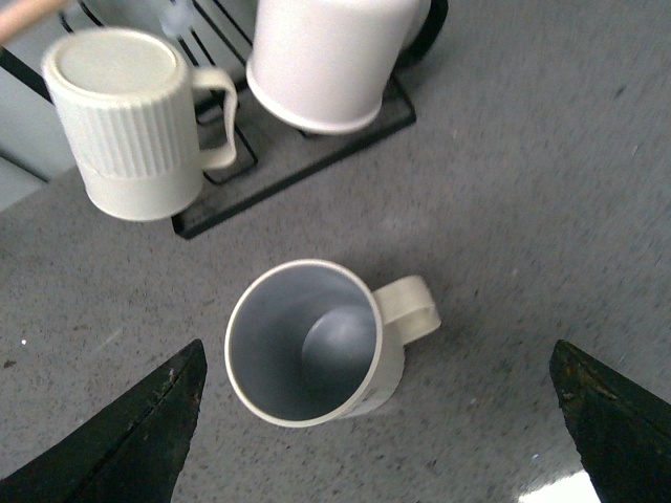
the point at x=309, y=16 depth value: 8.2 inches.
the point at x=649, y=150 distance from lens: 11.0 inches.
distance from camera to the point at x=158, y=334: 13.6 inches.
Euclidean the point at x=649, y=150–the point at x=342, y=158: 8.6 inches.
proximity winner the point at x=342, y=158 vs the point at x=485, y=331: The point at x=485, y=331.
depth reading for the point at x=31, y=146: 16.9 inches.
